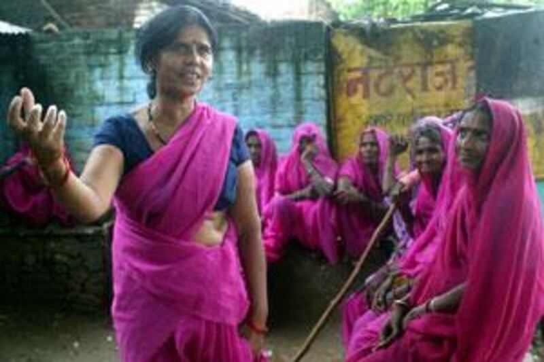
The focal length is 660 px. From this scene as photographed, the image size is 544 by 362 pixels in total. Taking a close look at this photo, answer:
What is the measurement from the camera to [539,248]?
2.68 metres

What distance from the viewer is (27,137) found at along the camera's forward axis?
1659 millimetres

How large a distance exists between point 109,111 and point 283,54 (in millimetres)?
2081

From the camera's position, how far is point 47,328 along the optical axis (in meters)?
5.93

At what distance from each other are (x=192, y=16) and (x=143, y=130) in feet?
1.33

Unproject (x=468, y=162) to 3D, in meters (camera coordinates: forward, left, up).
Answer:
(2.79, -0.83, 0.08)

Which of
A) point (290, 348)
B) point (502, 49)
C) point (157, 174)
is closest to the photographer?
point (157, 174)

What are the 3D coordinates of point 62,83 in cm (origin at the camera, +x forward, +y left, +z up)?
(747, 237, 110)

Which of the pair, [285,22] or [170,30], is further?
[285,22]

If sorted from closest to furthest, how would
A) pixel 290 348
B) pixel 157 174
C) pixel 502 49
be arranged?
1. pixel 157 174
2. pixel 290 348
3. pixel 502 49

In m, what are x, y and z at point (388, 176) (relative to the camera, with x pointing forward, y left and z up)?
(5.01, -0.88, 0.04)

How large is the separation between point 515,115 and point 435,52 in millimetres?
4140

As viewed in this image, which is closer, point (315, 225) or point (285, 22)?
point (315, 225)

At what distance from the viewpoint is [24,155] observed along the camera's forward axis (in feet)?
22.0

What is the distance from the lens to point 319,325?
3957 mm

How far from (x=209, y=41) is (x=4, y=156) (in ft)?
19.7

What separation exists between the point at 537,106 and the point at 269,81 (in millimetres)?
2714

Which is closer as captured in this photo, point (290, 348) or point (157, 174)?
point (157, 174)

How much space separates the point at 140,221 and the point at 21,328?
435cm

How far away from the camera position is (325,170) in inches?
241

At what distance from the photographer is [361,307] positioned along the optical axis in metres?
3.97

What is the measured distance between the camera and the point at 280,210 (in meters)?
5.75

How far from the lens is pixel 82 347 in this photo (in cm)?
555
